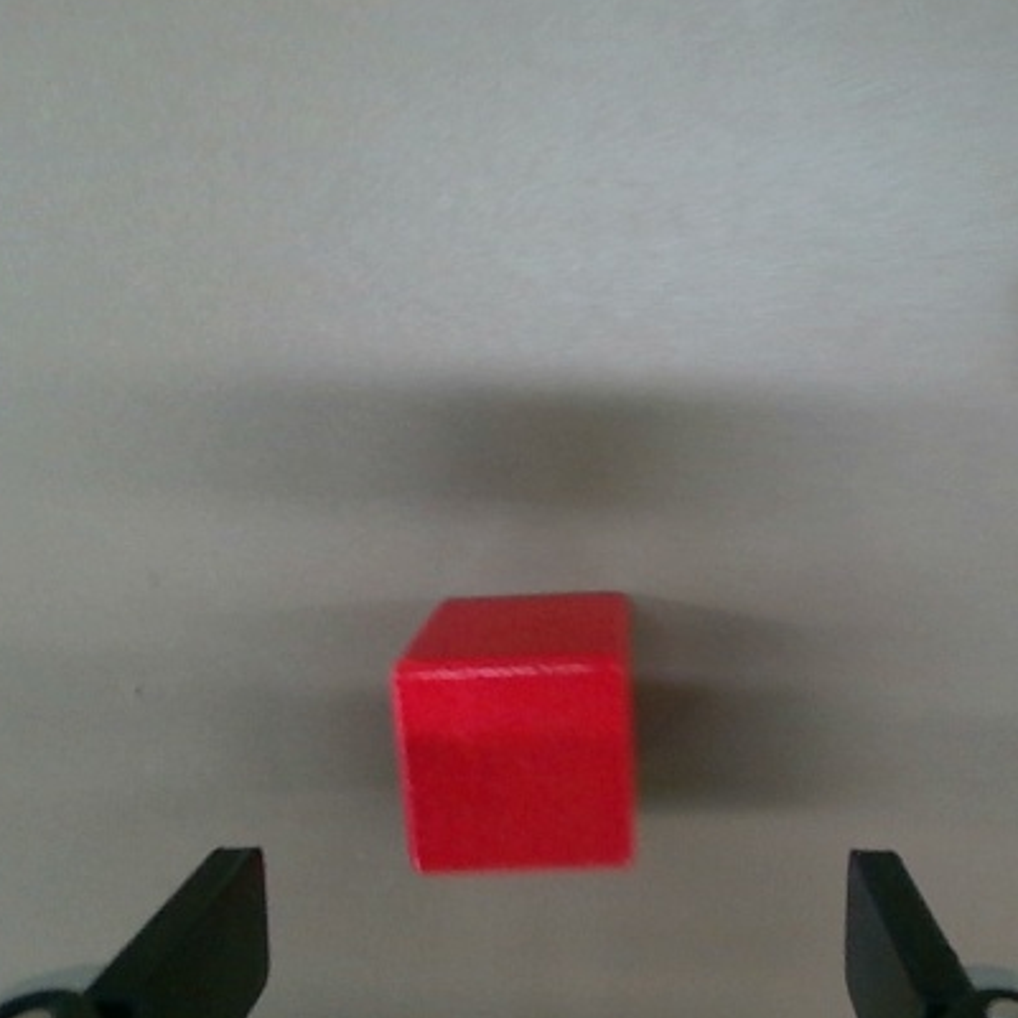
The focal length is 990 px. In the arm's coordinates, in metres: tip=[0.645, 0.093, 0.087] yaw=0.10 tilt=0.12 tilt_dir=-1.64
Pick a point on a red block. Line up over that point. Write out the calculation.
Red block: pixel (517, 731)
Going straight down, the gripper lands at: (574, 765)
Offset right in the picture ≈ -0.011 m
Offset up in the picture ≈ 0.008 m
Picture right, in the arm's axes = (cos(yaw), sin(yaw)) = (cos(0.10), sin(0.10)) = (0.995, 0.100)
Picture up, in the arm's axes = (-sin(yaw), cos(yaw)) = (-0.100, 0.995)
Move = offset right × picture right + offset up × picture up = -0.011 × (0.995, 0.100) + 0.008 × (-0.100, 0.995) = (-0.012, 0.007) m
New position = tip + move = (0.645, 0.093) + (-0.012, 0.007) = (0.633, 0.100) m
Distance to move = √((-0.012)² + 0.007²) = 0.014 m
Lined up already (within 0.02 m)? 0.014 < 0.02, so yes
